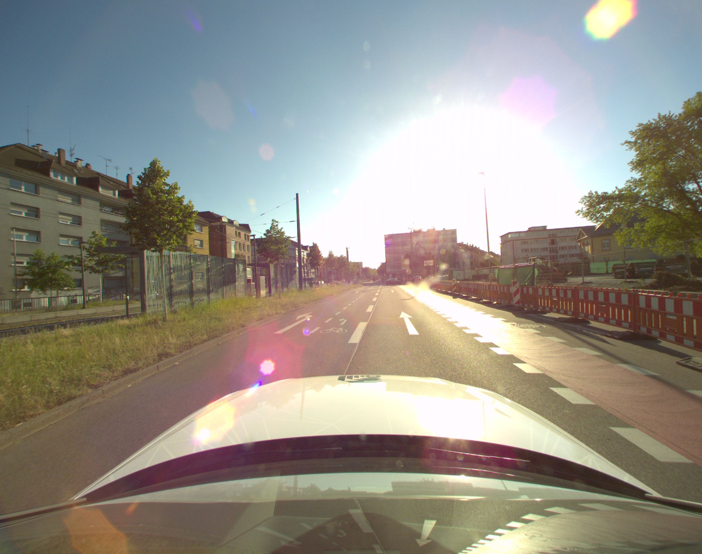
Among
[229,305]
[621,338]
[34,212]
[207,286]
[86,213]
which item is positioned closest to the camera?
[621,338]

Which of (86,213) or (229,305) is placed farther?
(86,213)

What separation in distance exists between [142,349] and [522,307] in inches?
522

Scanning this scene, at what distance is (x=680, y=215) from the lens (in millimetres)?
30544

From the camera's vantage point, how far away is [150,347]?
5.71 meters

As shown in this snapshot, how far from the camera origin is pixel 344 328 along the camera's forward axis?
8223 millimetres

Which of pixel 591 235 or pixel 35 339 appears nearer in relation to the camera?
pixel 35 339

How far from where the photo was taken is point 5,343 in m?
5.70

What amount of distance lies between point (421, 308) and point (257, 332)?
26.4 ft

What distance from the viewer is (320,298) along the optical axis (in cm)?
1943

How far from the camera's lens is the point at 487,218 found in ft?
73.2

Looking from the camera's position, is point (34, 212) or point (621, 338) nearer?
point (621, 338)

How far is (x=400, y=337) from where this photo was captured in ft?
21.7

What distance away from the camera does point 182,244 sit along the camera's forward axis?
31.4 feet

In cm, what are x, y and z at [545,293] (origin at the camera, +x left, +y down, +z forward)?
(-716, 68, 990)

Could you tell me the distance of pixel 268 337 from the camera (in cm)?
722

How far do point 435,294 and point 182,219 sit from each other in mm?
18476

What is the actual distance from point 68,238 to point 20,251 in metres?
5.25

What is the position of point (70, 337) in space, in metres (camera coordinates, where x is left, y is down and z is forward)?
(7.37, 1.57, 6.79)

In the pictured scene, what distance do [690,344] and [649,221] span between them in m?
41.4

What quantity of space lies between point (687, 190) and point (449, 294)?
110 feet

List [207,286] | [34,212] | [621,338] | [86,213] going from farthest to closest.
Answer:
[86,213], [34,212], [207,286], [621,338]

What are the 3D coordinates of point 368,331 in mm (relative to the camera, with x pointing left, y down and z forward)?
(-367, 1609, 7675)
